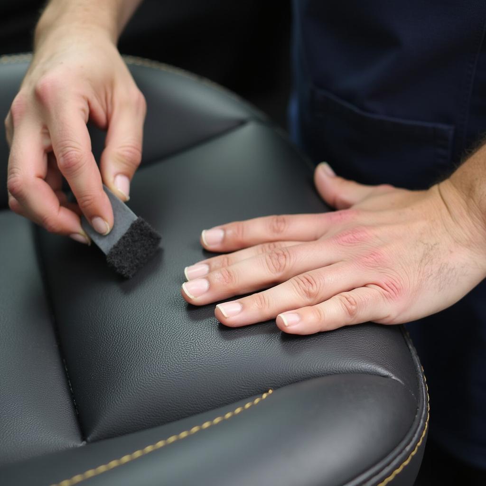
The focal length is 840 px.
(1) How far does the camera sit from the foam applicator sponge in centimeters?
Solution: about 51.0 centimeters
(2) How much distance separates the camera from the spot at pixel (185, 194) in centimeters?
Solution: about 57.0 centimeters
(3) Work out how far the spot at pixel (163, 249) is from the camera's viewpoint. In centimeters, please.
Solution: about 53.1 centimeters
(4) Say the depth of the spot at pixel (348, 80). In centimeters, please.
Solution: about 61.9 centimeters
